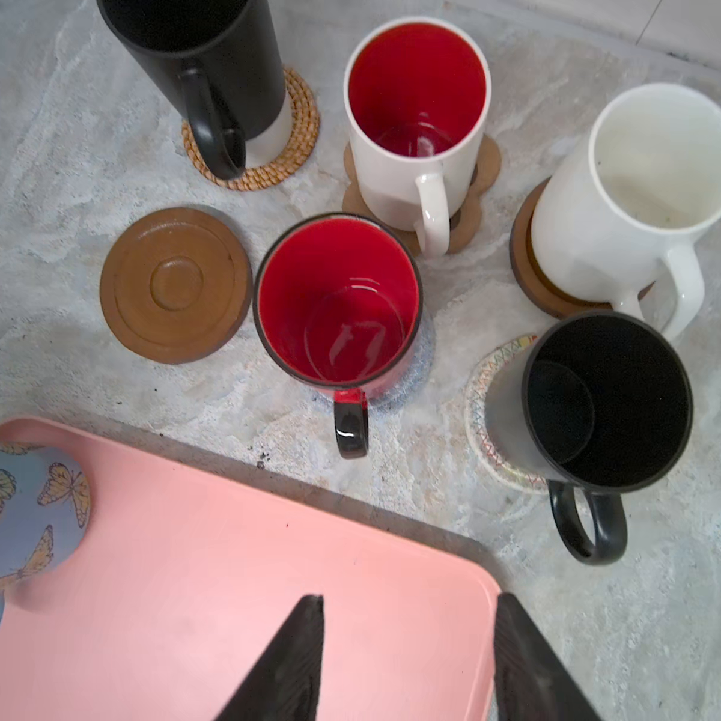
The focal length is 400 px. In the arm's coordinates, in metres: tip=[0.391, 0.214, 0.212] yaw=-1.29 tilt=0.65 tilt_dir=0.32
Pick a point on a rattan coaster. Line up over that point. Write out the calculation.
Rattan coaster: pixel (258, 178)
Spot straight below the gripper: (403, 518)
Offset right in the picture ≈ -0.112 m
Offset up in the picture ≈ 0.238 m
Picture right, in the arm's axes = (cos(yaw), sin(yaw)) = (cos(-1.29), sin(-1.29)) = (0.277, -0.961)
Picture up, in the arm's axes = (-sin(yaw), cos(yaw)) = (0.961, 0.277)
Move = offset right × picture right + offset up × picture up = -0.112 × (0.277, -0.961) + 0.238 × (0.961, 0.277) = (0.198, 0.174) m
Target = tip + move = (0.391, 0.214) + (0.198, 0.174) = (0.589, 0.388) m
Length of the move = √(0.198² + 0.174²) = 0.264 m
Lined up to begin with (within 0.02 m)? 0.264 ≥ 0.02, so no
